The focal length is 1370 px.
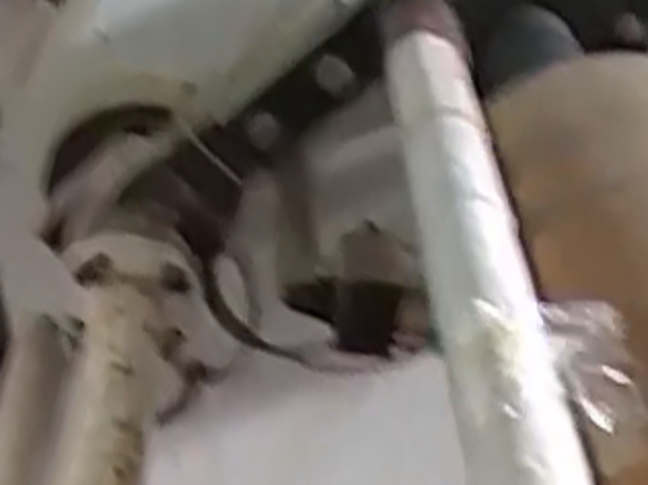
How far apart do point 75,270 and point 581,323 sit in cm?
40.7

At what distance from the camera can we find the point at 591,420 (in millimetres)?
486

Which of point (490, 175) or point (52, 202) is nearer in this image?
point (490, 175)

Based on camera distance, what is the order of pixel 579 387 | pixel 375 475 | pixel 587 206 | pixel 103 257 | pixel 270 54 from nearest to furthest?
pixel 579 387 < pixel 587 206 < pixel 103 257 < pixel 270 54 < pixel 375 475

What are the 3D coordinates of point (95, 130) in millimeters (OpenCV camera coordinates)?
(-156, -77, 931)

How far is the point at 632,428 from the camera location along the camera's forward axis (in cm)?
48.7

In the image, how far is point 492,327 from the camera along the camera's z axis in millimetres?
516

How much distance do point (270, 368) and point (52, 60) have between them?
0.29 m

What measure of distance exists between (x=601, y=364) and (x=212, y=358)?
1.804 ft

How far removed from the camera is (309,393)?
1.03 metres

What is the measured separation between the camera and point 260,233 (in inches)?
36.64

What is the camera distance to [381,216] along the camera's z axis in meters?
0.90

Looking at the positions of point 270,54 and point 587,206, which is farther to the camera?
point 270,54

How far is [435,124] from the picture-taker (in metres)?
0.65

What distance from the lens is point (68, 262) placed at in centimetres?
85.9

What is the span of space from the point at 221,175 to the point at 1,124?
0.908 ft

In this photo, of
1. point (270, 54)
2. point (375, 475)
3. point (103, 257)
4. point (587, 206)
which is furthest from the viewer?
point (375, 475)

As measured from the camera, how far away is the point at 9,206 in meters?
0.97

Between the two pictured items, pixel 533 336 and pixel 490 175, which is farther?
pixel 490 175

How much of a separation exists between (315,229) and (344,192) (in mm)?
39

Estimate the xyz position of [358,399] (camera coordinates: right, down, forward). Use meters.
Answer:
(0.026, 0.116, 1.006)

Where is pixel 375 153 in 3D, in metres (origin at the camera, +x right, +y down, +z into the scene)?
(0.032, -0.057, 0.866)

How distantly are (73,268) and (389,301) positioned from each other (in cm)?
19.8
